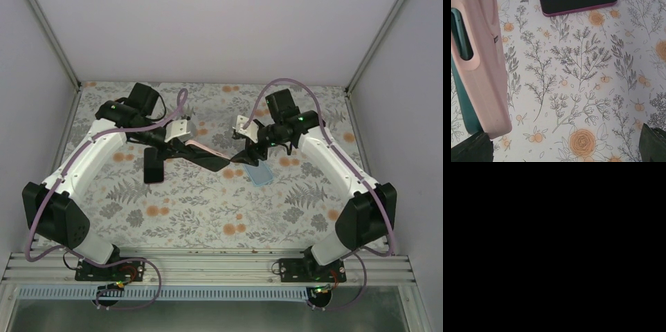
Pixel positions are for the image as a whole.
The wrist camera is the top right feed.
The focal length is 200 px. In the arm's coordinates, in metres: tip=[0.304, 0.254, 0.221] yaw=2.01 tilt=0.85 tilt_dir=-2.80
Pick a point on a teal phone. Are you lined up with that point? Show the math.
Teal phone: pixel (467, 111)
Spot straight below the gripper: (558, 150)
Error right in the picture ~ -0.050 m
Error up in the picture ~ 0.012 m
Picture right, in the arm's axes = (cos(yaw), sin(yaw)) = (cos(2.01), sin(2.01)) = (-0.425, 0.905)
Picture up, in the arm's axes = (-sin(yaw), cos(yaw)) = (-0.905, -0.425)
Move = error right * picture right + error up * picture up = -0.050 * (-0.425, 0.905) + 0.012 * (-0.905, -0.425) = (0.010, -0.050) m
New position = tip + move = (0.304, 0.254) + (0.010, -0.050) = (0.314, 0.204) m
Length of the move = sqrt(0.010**2 + (-0.050)**2) = 0.051 m
Lined up (within 0.02 m)? 0.051 >= 0.02, so no
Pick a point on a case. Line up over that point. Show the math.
Case: pixel (469, 40)
Spot straight below the gripper: (558, 150)
Error right in the picture ~ -0.042 m
Error up in the picture ~ 0.034 m
Picture right, in the arm's axes = (cos(yaw), sin(yaw)) = (cos(2.01), sin(2.01)) = (-0.425, 0.905)
Picture up, in the arm's axes = (-sin(yaw), cos(yaw)) = (-0.905, -0.425)
Move = error right * picture right + error up * picture up = -0.042 * (-0.425, 0.905) + 0.034 * (-0.905, -0.425) = (-0.013, -0.052) m
New position = tip + move = (0.304, 0.254) + (-0.013, -0.052) = (0.291, 0.202) m
Length of the move = sqrt((-0.013)**2 + (-0.052)**2) = 0.054 m
Lined up to begin with (within 0.02 m)? 0.054 >= 0.02, so no
